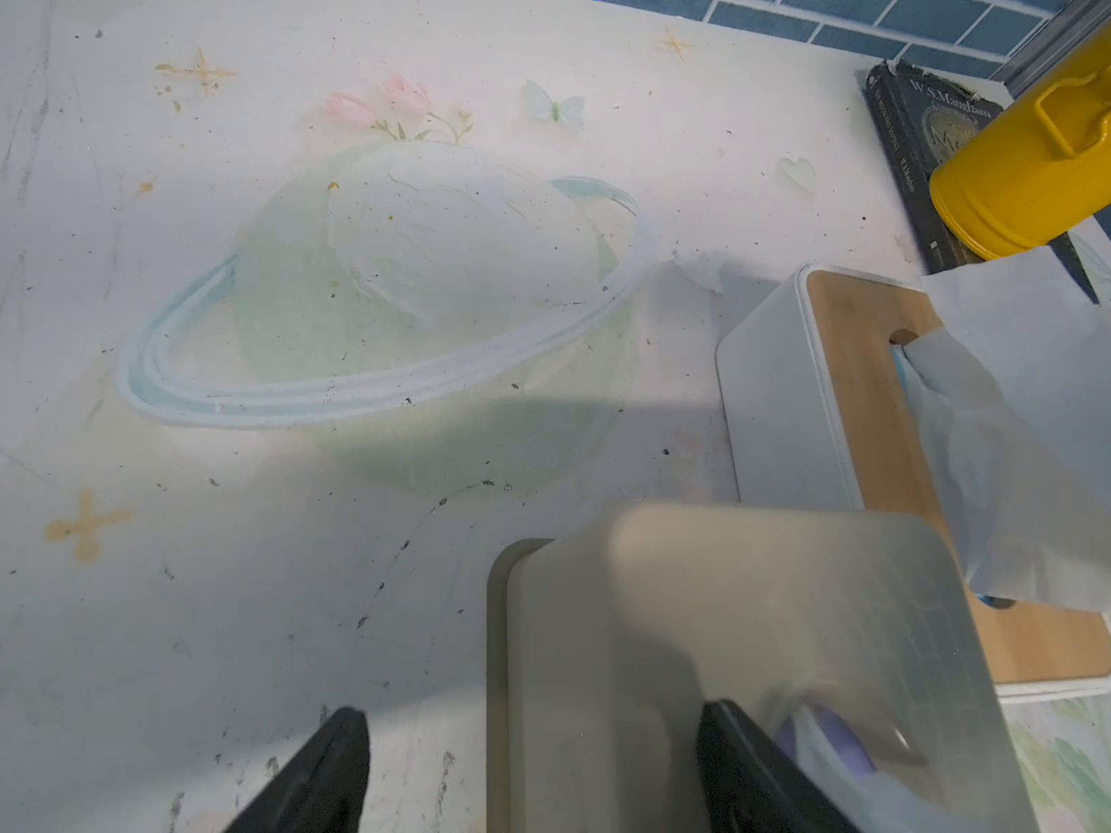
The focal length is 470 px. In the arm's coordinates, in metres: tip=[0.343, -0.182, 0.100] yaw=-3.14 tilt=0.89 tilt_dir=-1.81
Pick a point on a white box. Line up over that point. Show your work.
White box: at (777, 403)
Spot straight below the gripper: (465, 683)
Gap right in the picture ≈ 0.133 m
Gap up in the picture ≈ 0.110 m
Picture right, in the arm's axes = (cos(yaw), sin(yaw)) = (cos(-3.14), sin(-3.14)) = (-1.000, -0.002)
Picture up, in the arm's axes = (-sin(yaw), cos(yaw)) = (0.002, -1.000)
Move = gap right × picture right + gap up × picture up = 0.133 × (-1.000, -0.002) + 0.110 × (0.002, -1.000) = (-0.133, -0.110) m
Goal = tip + move = (0.343, -0.182) + (-0.133, -0.110) = (0.210, -0.292) m
Distance to move = √((-0.133)² + (-0.110)²) = 0.173 m
Lined up to begin with (within 0.02 m)? 0.173 ≥ 0.02, so no
